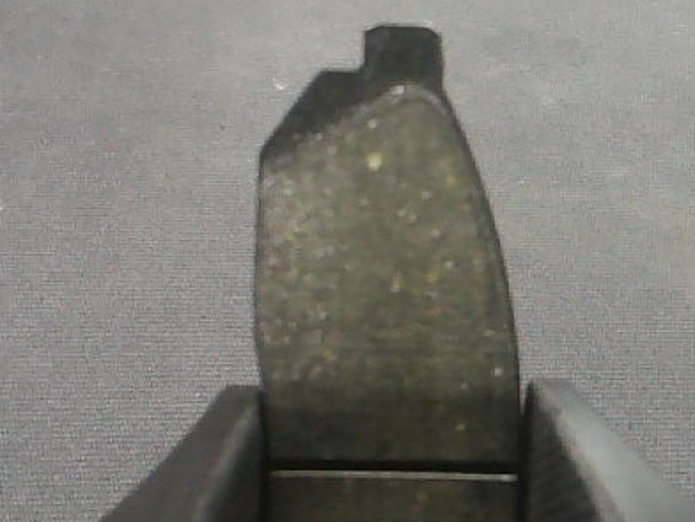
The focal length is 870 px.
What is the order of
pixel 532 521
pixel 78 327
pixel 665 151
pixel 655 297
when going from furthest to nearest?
1. pixel 665 151
2. pixel 655 297
3. pixel 78 327
4. pixel 532 521

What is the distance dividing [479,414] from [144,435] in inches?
9.69

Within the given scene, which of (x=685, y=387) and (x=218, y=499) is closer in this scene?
(x=218, y=499)

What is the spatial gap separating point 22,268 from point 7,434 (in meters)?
0.08

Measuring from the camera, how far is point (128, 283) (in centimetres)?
38.2

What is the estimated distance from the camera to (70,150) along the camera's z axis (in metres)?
0.43

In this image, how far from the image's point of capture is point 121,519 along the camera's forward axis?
0.09 m

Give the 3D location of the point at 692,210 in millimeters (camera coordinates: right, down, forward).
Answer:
(178, -26, 441)

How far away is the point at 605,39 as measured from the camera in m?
0.54

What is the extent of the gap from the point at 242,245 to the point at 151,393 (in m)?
0.08

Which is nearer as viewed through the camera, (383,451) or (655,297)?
(383,451)

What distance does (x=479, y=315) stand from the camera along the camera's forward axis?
0.370 ft

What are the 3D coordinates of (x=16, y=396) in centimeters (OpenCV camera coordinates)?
(-12.5, 5.1, 34.4)

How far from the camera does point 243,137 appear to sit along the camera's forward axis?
17.66 inches

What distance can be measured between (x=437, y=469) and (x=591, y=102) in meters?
0.42

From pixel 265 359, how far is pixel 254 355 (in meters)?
0.25

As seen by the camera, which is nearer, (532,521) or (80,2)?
(532,521)

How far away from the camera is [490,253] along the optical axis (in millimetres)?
113

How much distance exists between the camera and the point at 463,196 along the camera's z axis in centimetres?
11.4

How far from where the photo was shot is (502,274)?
113 millimetres

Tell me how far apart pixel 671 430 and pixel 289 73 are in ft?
0.90

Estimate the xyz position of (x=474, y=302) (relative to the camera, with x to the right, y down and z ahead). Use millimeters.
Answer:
(16, 5, 113)

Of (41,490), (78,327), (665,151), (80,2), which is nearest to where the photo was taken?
(41,490)
